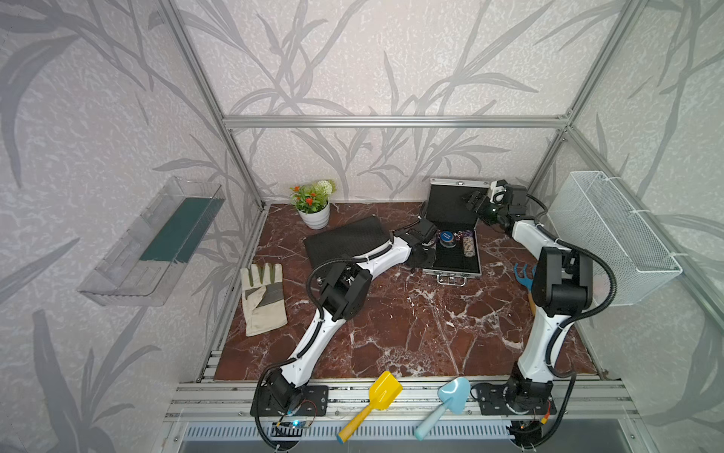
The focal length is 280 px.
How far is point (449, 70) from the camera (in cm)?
85.9
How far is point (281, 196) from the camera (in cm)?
124.3
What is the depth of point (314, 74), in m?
0.862
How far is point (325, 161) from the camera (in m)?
1.111
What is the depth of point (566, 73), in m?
0.859
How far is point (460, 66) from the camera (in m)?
0.848
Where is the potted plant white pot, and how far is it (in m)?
(312, 201), 1.023 m
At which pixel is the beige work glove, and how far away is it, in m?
(263, 299), 0.928 m
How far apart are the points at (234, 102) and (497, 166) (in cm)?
100.5
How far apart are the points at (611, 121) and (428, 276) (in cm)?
72.3
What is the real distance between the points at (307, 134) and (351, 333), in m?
0.709
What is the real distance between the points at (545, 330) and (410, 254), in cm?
35.0
